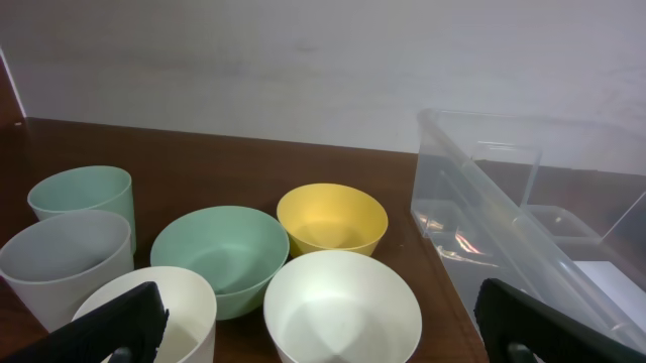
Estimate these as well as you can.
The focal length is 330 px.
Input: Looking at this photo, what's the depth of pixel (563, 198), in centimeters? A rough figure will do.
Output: Approximately 48cm.
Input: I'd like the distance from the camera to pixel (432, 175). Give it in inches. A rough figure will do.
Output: Approximately 14in.
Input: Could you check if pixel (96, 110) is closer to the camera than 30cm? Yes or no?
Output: No.
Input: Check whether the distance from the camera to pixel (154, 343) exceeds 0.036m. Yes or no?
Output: Yes.
